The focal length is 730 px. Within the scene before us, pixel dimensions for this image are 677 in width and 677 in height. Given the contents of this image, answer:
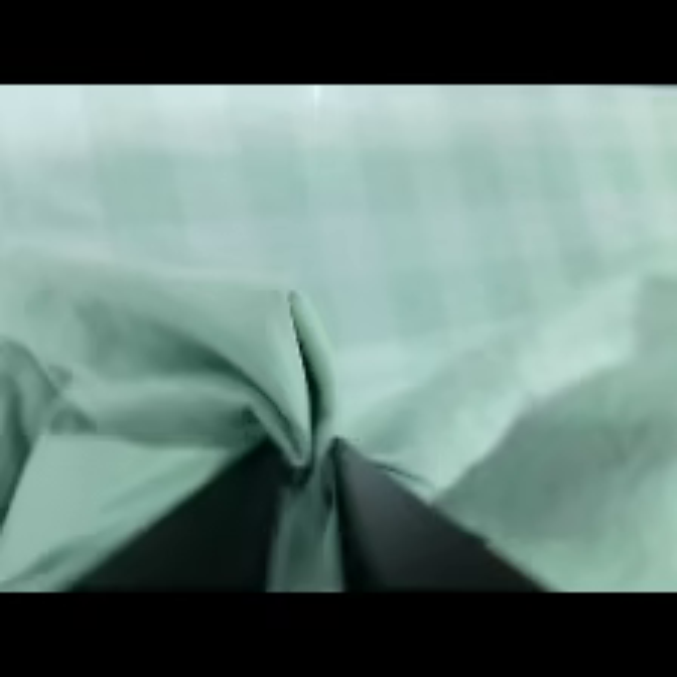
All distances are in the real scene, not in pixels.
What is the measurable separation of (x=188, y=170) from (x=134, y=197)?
0.033 m

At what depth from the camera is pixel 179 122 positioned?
0.368m

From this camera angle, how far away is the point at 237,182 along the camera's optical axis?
0.377 m

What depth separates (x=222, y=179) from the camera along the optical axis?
37.3 centimetres

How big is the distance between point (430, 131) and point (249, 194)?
13.2 cm

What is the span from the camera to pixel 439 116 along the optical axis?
17.54 inches

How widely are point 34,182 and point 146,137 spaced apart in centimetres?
6.0

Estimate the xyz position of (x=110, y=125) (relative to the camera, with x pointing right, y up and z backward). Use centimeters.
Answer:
(-9.9, 10.9, -35.0)

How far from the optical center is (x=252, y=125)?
1.273 feet

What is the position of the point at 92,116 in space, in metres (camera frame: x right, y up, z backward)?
(-0.107, 0.112, -0.347)

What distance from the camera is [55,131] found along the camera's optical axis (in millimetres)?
337

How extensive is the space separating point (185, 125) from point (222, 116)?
0.072 feet

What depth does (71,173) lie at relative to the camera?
336mm

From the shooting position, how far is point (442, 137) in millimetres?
442

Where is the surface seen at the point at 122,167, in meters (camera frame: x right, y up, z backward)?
(-0.093, 0.088, -0.349)

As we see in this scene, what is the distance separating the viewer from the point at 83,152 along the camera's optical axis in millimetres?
341
